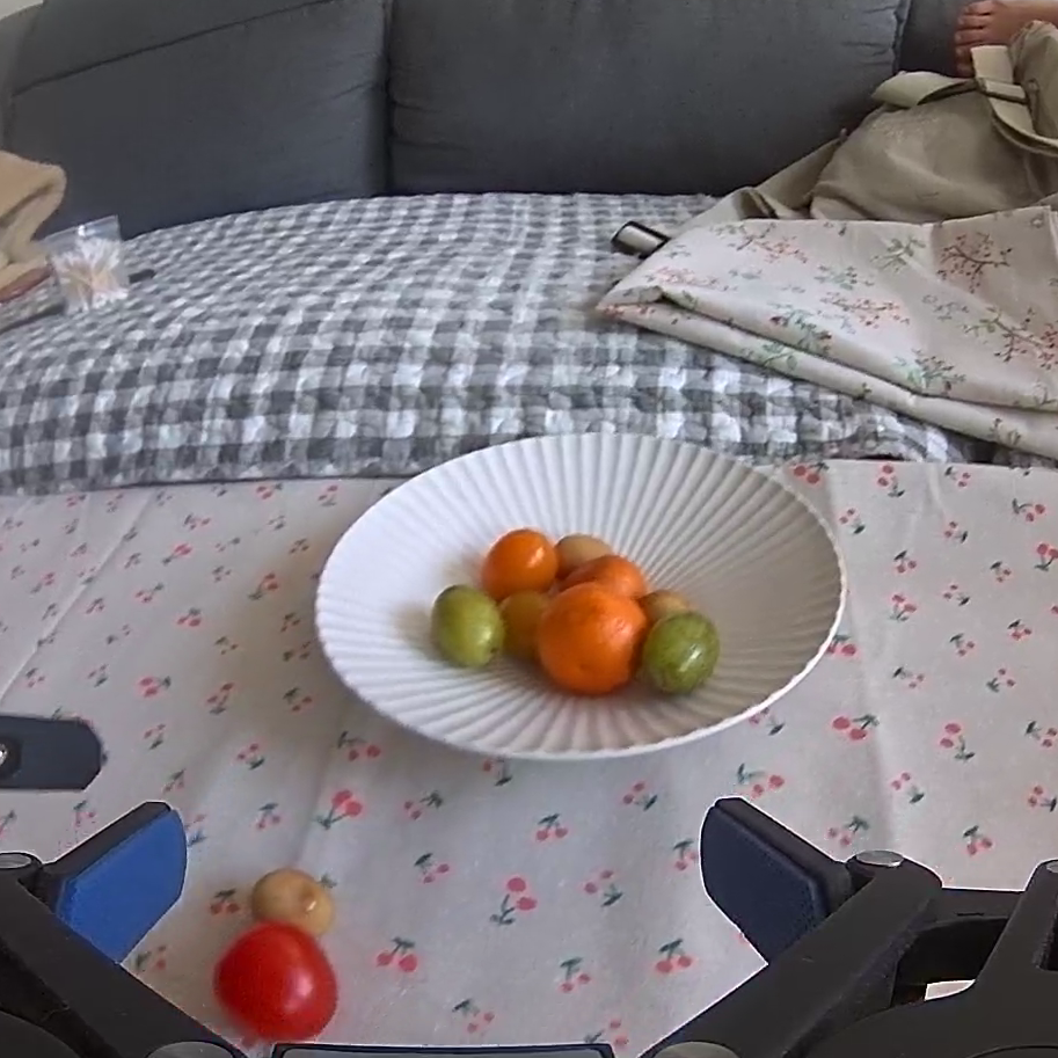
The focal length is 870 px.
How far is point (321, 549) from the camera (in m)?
0.449
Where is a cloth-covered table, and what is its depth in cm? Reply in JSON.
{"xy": [1024, 637], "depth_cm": 31.3}
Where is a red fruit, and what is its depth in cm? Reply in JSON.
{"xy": [277, 982], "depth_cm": 23.3}
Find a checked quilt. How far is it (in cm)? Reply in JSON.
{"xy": [329, 359], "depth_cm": 52.1}
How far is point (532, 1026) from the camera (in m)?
0.235
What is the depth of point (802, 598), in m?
0.318
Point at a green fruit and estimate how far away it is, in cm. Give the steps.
Location: (468, 626)
Edge pixels: (467, 585), (467, 669)
Size in the image = 669 − 585 = 84 px
Physical size ≈ 3.3 cm
Distance from the camera = focal length × physical size ÷ size in the image = 870 × 3.3 ÷ 84 = 34.2 cm
